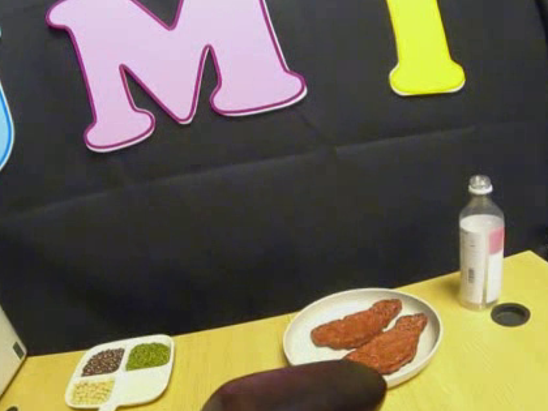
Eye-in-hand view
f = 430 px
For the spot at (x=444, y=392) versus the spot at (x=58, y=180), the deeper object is the spot at (x=58, y=180).
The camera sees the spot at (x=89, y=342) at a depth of 26.6 inches.
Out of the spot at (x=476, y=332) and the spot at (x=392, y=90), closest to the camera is the spot at (x=476, y=332).
